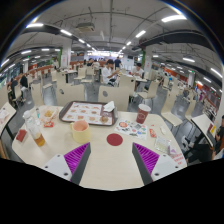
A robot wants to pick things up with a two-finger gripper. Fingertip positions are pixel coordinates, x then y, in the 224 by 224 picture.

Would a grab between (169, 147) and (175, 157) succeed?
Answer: No

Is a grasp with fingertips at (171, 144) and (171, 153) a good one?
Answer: No

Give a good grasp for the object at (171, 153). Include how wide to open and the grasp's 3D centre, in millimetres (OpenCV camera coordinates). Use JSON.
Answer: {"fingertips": [[167, 150], [177, 153]], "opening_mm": 88, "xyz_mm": [366, 246, 387]}

